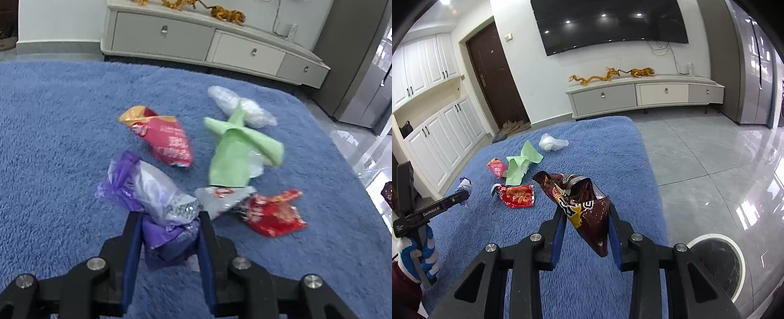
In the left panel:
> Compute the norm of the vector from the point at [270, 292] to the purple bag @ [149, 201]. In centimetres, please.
About 7.1 cm apart.
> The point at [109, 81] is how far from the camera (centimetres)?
Its depth is about 29.9 cm.
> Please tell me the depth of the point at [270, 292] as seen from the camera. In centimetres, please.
Somewhere near 6.5 cm.
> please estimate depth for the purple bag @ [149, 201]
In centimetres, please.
Approximately 11.5 cm.
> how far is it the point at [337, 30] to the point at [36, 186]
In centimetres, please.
Just about 235.7 cm.
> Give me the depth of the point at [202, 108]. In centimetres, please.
31.3 cm from the camera.
